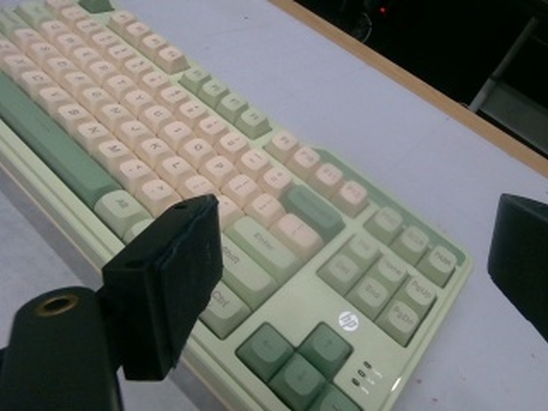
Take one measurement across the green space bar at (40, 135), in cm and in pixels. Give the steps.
True size: about 1.7 cm
Edges: (30, 146), (53, 123)
Size in the image = sqrt((53 - 30)^2 + (146 - 123)^2) = 33 px
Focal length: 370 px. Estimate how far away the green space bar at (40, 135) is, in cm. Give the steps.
Depth = focal length * true size / size in the image = 370 * 1.7 / 33 = 19.1 cm
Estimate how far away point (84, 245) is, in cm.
17.7
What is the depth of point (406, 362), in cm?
17.6
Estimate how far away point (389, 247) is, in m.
0.219
